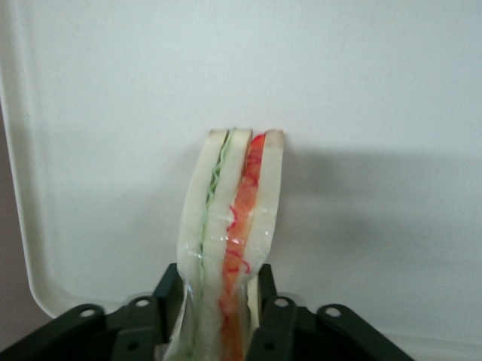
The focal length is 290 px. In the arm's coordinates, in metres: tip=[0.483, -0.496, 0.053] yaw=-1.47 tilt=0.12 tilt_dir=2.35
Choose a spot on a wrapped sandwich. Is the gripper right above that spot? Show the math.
Wrapped sandwich: at (234, 218)
Spot straight below the gripper: (221, 277)
Offset right in the image ≈ 0.009 m
Offset up in the image ≈ 0.039 m
Image right, in the arm's axes = (cos(yaw), sin(yaw)) = (cos(-1.47), sin(-1.47)) = (0.101, -0.995)
Image up, in the arm's axes = (-sin(yaw), cos(yaw)) = (0.995, 0.101)
Move = offset right × image right + offset up × image up = 0.009 × (0.101, -0.995) + 0.039 × (0.995, 0.101) = (0.040, -0.005) m
New position = tip + move = (0.483, -0.496) + (0.040, -0.005) = (0.523, -0.501) m
Distance to move = √(0.040² + (-0.005)²) = 0.040 m
Lined up (within 0.02 m)? 0.040 ≥ 0.02, so no
